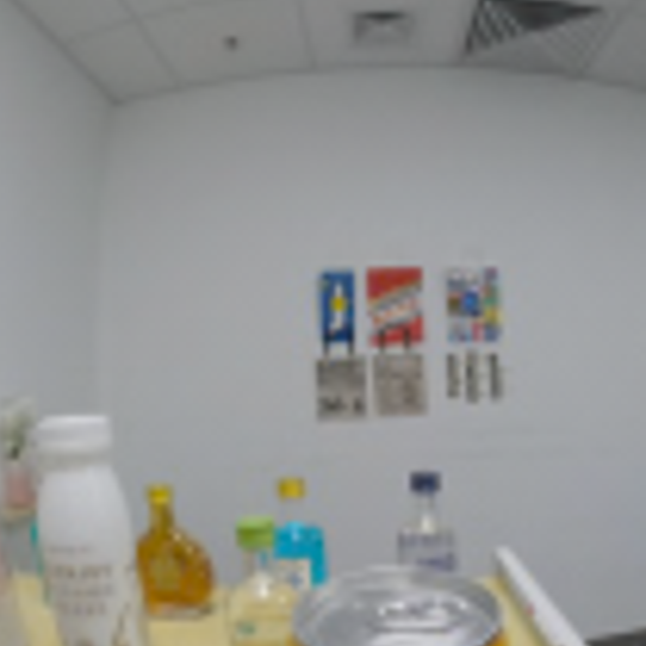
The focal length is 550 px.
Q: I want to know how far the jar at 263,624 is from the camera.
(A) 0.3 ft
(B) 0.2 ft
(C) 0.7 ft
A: (C)
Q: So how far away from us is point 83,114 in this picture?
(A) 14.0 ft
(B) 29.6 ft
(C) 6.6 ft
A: (C)
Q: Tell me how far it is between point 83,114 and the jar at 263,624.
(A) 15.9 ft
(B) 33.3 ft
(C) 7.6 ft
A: (C)
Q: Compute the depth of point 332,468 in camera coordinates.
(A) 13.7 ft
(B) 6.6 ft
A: (B)
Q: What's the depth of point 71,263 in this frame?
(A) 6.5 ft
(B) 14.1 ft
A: (A)
